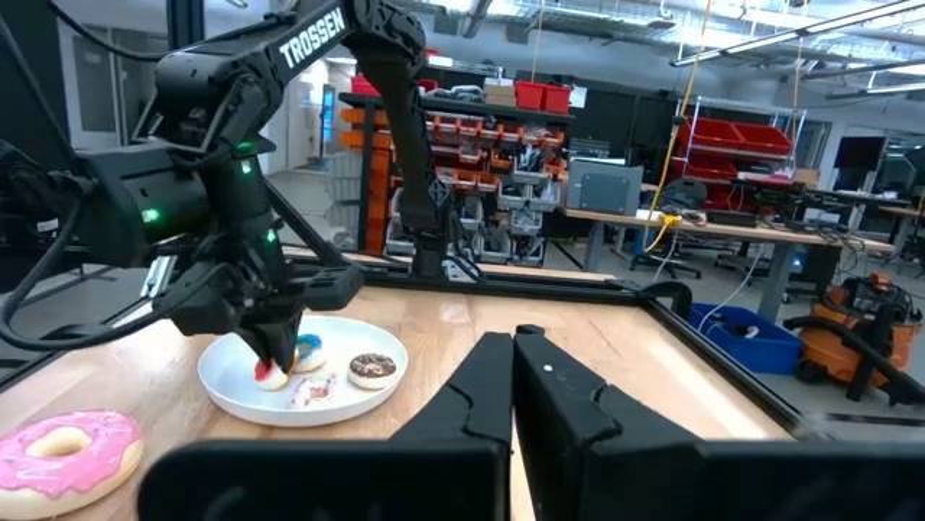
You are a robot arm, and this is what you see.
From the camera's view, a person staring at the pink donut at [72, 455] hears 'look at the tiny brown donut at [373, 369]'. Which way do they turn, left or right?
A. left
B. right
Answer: B
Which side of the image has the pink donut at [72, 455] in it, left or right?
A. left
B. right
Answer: A
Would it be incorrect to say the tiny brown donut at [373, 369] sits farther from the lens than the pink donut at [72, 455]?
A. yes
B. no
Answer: B
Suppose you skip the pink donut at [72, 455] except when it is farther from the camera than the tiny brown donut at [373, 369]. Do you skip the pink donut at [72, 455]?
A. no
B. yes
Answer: B
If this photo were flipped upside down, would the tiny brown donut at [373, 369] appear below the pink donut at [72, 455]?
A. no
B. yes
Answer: B
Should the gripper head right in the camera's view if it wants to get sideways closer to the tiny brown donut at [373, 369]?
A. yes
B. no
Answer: B
